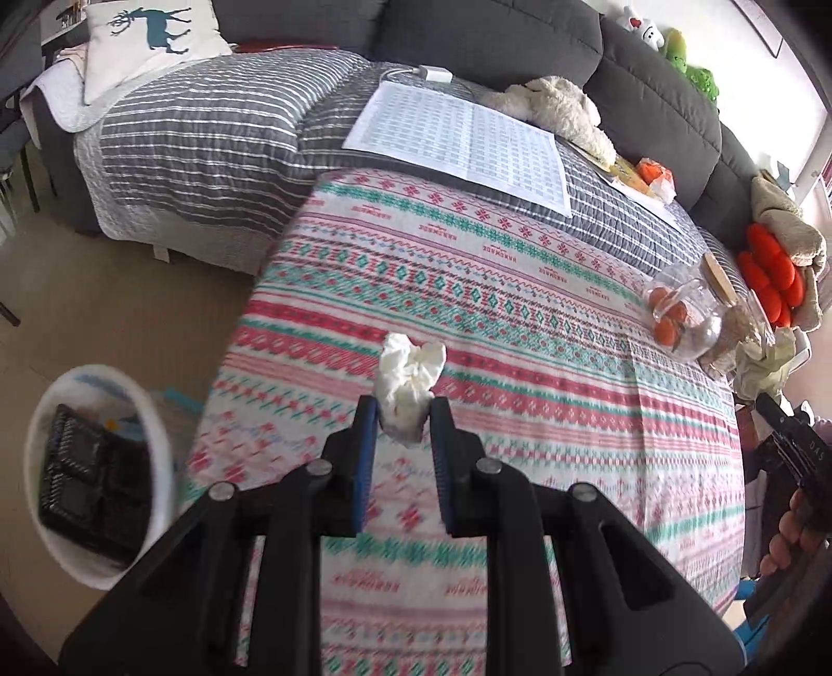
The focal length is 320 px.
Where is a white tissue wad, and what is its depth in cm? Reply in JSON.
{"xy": [408, 372], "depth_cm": 12.2}
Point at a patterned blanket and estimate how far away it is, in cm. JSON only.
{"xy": [564, 386], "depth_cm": 25.9}
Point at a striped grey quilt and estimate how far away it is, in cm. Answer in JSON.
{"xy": [226, 139], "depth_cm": 33.1}
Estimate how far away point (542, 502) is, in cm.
6.5
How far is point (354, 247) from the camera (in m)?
0.28
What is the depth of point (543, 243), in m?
0.35
